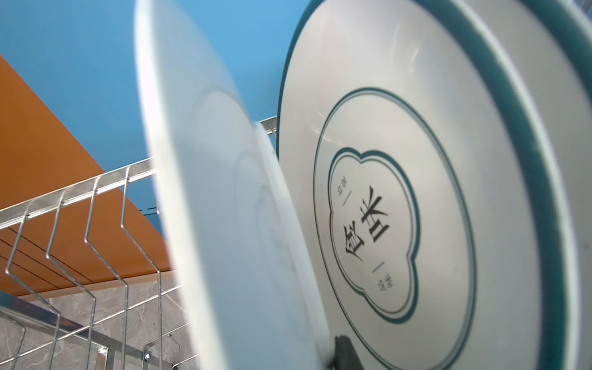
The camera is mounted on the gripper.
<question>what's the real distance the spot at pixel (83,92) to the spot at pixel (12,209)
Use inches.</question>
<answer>roughly 6.1 in</answer>
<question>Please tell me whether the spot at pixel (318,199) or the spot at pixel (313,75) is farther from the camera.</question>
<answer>the spot at pixel (318,199)</answer>
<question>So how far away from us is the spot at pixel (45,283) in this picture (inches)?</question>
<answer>roughly 22.2 in</answer>
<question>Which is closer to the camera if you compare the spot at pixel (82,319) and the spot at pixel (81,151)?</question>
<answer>the spot at pixel (81,151)</answer>
